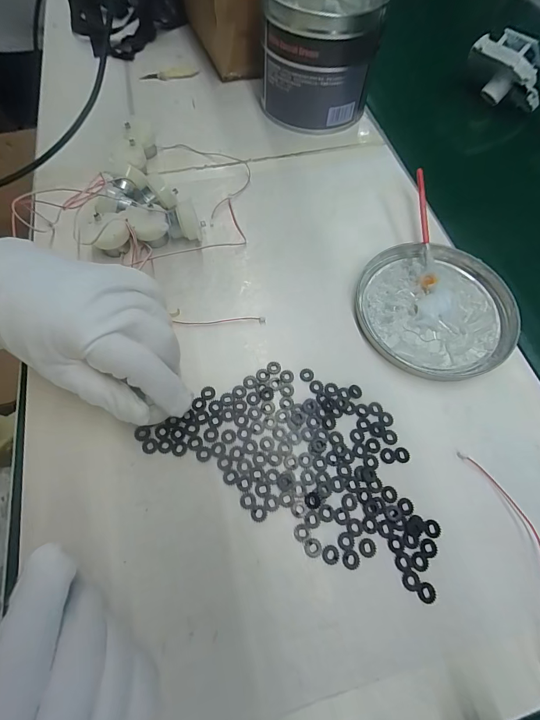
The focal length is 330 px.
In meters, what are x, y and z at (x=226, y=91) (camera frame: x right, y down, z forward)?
(-0.056, -0.342, 0.416)

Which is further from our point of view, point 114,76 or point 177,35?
point 177,35

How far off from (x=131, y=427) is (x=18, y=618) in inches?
4.35

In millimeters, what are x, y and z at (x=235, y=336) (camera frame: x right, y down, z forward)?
(-28, -19, 265)

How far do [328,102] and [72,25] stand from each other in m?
0.39

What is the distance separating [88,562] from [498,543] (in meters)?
0.25

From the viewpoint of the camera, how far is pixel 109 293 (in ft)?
0.65

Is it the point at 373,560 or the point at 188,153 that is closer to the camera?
the point at 373,560

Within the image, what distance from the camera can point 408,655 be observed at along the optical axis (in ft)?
0.60

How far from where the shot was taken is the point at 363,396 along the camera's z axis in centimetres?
24.7

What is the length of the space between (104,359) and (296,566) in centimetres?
16.9

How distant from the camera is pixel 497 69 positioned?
394mm

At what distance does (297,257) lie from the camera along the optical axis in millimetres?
305

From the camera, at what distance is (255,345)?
0.26 m

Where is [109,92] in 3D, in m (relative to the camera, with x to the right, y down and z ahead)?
(-0.207, -0.344, 0.420)

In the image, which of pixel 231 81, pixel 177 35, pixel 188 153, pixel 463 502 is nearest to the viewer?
pixel 463 502

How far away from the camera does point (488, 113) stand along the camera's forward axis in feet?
1.43

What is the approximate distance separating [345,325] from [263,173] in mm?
201

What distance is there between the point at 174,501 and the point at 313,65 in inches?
16.30

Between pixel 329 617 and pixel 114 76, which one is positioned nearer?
pixel 329 617

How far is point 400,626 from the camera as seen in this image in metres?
0.19

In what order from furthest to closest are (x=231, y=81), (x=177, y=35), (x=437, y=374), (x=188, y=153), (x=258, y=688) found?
1. (x=177, y=35)
2. (x=231, y=81)
3. (x=188, y=153)
4. (x=437, y=374)
5. (x=258, y=688)

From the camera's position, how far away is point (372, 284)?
29.5 cm
